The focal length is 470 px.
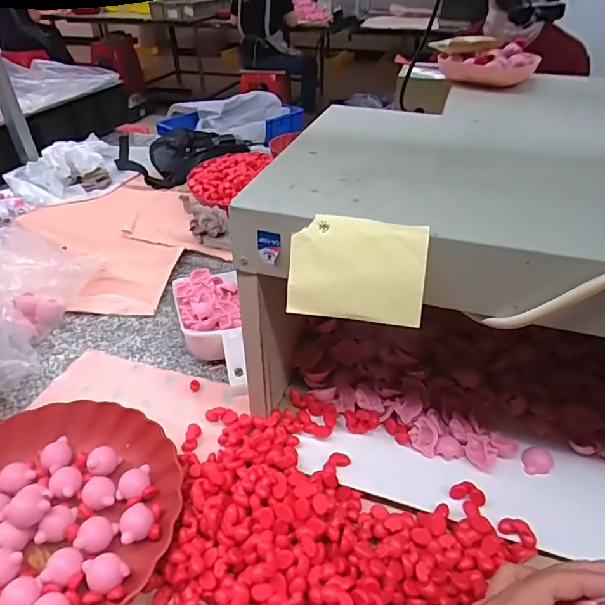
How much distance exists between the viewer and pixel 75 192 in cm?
103.5

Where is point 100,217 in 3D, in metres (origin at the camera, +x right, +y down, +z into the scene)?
(-0.396, -0.167, 0.917)

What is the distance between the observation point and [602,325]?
1.037 feet

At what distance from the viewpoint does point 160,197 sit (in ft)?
3.329

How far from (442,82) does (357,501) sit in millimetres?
654

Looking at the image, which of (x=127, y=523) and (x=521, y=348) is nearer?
(x=127, y=523)

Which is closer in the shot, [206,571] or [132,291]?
[206,571]

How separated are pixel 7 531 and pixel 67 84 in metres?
1.076

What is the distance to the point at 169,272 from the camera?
75.6 cm

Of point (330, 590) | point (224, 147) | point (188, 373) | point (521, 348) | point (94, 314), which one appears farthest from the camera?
point (224, 147)

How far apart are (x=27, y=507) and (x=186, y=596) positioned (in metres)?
0.159

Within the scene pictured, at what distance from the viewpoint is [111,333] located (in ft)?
2.196

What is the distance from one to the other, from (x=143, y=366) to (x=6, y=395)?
0.162 m

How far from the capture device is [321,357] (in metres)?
0.549

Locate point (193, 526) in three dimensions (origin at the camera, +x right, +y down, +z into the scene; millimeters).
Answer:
(-95, 195, 407)

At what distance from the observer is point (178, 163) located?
1113mm

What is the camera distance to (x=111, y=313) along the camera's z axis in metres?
0.696

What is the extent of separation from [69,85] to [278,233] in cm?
105.5

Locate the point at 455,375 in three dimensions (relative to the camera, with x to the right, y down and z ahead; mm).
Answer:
(176, 84, 540)

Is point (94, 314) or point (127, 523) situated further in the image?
point (94, 314)

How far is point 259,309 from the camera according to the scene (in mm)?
425

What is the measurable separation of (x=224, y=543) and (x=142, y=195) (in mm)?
812

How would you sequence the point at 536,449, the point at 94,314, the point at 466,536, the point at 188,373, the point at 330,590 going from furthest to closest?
the point at 94,314 → the point at 188,373 → the point at 536,449 → the point at 466,536 → the point at 330,590
